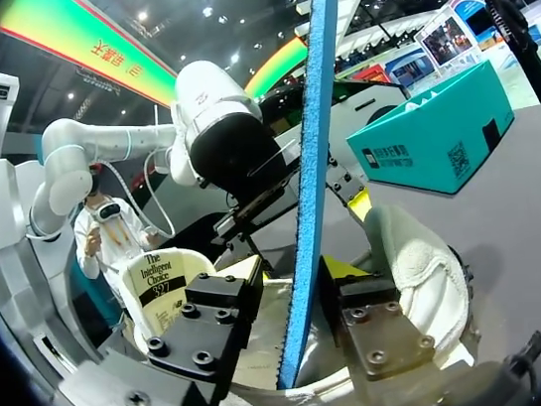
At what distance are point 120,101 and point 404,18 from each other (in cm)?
1048.5

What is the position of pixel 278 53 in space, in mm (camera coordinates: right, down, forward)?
(147, -4670, 5398)

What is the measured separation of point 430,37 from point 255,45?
597.1 centimetres

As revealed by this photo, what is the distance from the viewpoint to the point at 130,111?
16.655 ft

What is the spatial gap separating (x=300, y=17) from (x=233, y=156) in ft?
24.915

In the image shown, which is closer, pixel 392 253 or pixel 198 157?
pixel 392 253

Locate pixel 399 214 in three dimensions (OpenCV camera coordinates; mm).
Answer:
(64, 7, 91)

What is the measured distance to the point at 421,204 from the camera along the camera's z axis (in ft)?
0.889

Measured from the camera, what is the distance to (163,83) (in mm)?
4849

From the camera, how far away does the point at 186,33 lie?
395.4 cm

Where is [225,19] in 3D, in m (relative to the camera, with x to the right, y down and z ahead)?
(-1.394, -4.921, 4.030)

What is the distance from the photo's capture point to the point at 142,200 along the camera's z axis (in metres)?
2.904

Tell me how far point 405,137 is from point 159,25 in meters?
6.075

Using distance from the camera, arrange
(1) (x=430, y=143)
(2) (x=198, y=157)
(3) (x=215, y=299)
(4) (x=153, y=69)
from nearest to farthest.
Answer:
(3) (x=215, y=299)
(2) (x=198, y=157)
(1) (x=430, y=143)
(4) (x=153, y=69)

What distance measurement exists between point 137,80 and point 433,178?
6.463 meters

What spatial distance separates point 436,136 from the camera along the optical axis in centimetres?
20.9

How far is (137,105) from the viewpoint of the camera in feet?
16.393

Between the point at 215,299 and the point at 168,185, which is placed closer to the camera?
the point at 215,299

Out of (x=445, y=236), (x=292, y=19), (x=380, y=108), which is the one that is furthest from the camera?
(x=292, y=19)

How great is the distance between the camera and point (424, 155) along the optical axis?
25.1cm

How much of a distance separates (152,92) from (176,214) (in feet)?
14.439

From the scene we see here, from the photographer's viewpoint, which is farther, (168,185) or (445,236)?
(168,185)

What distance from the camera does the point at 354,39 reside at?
5.413 meters
